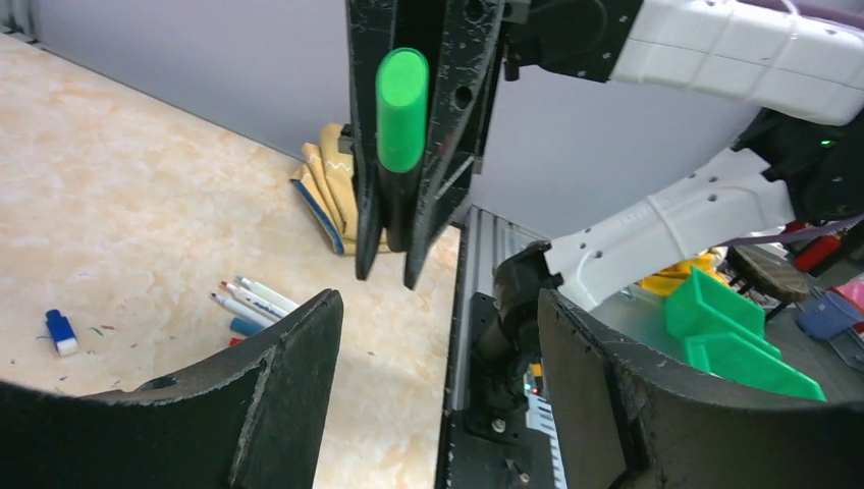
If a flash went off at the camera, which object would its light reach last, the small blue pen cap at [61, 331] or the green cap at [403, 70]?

the small blue pen cap

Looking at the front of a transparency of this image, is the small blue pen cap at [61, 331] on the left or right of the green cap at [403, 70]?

left

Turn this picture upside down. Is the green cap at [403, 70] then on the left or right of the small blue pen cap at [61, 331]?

left

